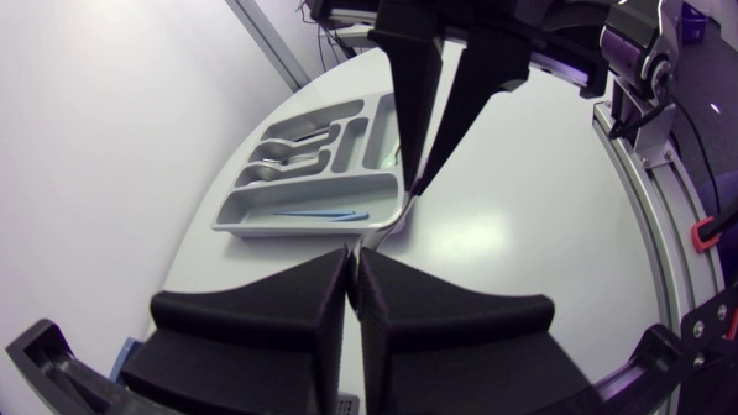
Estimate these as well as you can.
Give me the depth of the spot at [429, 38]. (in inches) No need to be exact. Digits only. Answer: 4
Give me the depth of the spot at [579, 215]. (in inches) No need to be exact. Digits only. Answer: 10
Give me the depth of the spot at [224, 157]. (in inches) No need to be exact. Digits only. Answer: 31
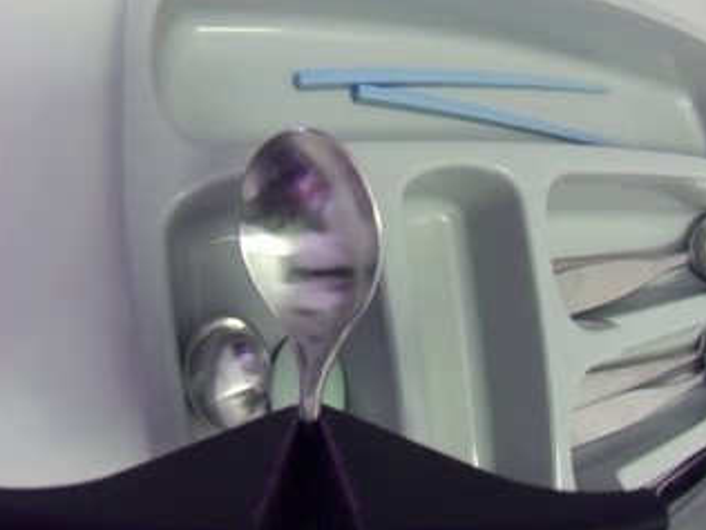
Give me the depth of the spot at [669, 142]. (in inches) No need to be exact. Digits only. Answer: 10
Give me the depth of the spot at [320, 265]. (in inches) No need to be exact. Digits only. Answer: 4
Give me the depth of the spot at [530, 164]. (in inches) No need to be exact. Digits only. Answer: 6
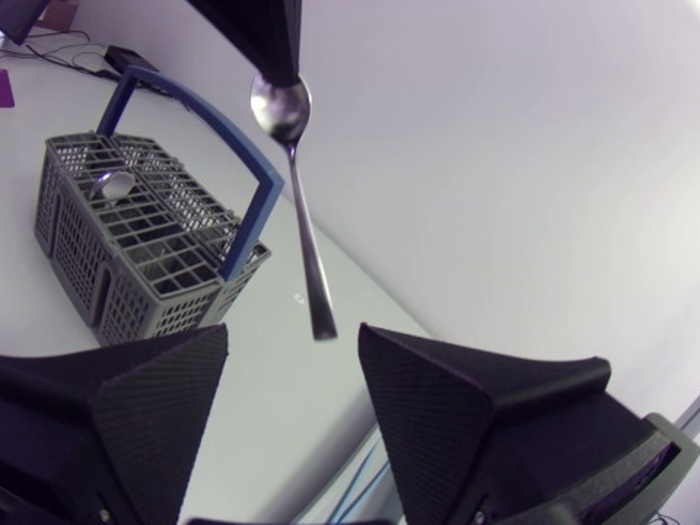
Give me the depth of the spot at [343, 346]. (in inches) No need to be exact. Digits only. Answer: 19
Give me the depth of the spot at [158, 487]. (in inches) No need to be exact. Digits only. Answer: 2
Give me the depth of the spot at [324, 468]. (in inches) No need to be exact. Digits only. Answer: 12
